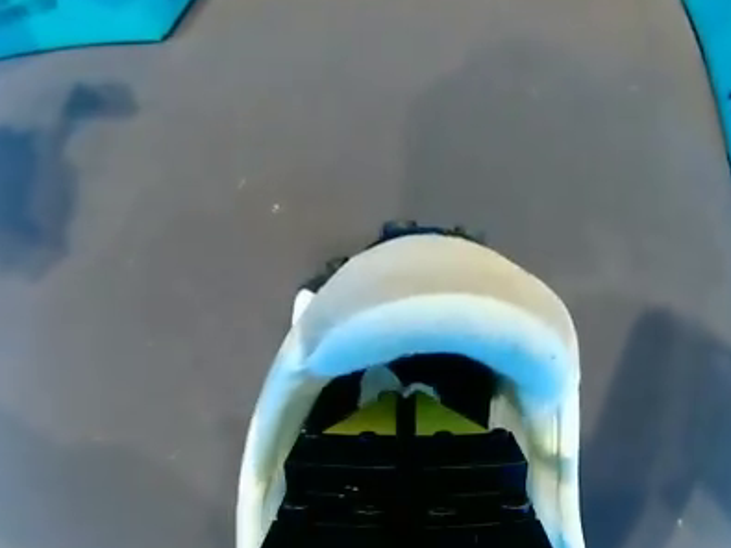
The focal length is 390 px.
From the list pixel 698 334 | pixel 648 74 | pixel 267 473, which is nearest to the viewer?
pixel 267 473

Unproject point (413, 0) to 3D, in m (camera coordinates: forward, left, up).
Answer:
(0.200, -0.026, 0.171)

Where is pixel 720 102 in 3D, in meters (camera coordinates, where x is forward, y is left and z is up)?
(0.188, -0.278, 0.133)

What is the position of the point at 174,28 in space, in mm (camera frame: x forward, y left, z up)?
(198, 132, 157)

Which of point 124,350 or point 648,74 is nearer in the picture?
point 124,350

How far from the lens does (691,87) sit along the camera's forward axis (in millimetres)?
194

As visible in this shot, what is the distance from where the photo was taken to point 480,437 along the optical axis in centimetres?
8.1

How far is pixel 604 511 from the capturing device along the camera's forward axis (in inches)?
5.93

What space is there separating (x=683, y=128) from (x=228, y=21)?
31.4 centimetres

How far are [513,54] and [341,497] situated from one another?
0.233 m

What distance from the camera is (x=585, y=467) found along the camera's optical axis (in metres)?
0.156

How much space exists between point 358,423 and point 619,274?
0.159 meters

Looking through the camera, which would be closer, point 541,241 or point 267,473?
point 267,473

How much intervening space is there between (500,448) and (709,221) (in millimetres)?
227

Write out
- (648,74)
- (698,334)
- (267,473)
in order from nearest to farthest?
(267,473) < (698,334) < (648,74)

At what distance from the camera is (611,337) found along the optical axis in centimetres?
16.7

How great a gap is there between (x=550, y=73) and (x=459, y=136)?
8.0 centimetres

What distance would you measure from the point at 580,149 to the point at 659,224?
0.218 ft

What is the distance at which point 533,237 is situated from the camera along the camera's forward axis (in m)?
0.175

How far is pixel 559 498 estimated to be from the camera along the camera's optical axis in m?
0.075

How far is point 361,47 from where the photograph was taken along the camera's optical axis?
0.633ft

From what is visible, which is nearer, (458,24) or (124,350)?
(124,350)

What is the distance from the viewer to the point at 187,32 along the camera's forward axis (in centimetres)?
19.7
